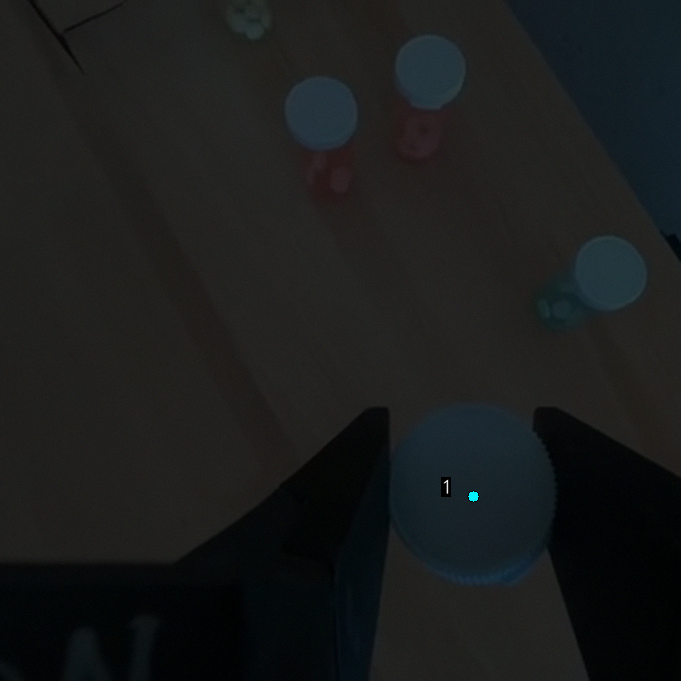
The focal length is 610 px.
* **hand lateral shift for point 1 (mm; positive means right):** +2
